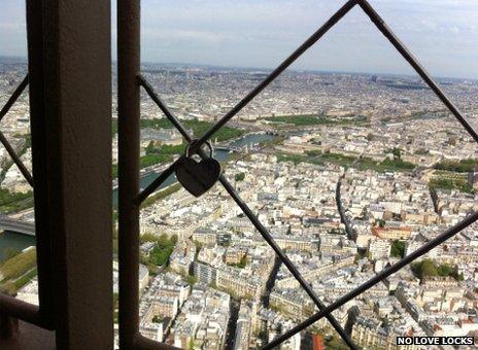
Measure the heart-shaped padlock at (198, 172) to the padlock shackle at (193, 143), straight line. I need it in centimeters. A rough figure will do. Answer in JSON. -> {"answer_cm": 3}
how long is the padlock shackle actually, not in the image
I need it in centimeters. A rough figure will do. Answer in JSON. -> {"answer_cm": 3}
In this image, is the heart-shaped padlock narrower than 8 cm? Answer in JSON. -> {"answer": true}
